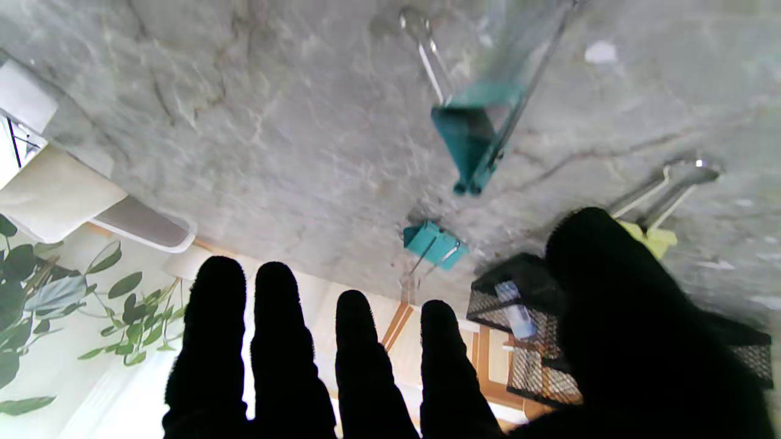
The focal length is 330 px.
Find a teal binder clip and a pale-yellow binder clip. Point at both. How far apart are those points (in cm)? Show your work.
Teal binder clip: pixel (429, 241), depth ≈ 25.6 cm
Pale-yellow binder clip: pixel (660, 238), depth ≈ 17.3 cm
Gap in the image plane ≈ 11.0 cm
Depth gap = 25.6 − 17.3 = 8.3 cm
Straight-line distance = √(gap in the image plane² + depth gap²) = √(11.0² + 8.3²) = 13.8 cm
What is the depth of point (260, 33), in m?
0.14
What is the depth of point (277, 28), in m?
0.13
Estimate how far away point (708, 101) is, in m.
0.11
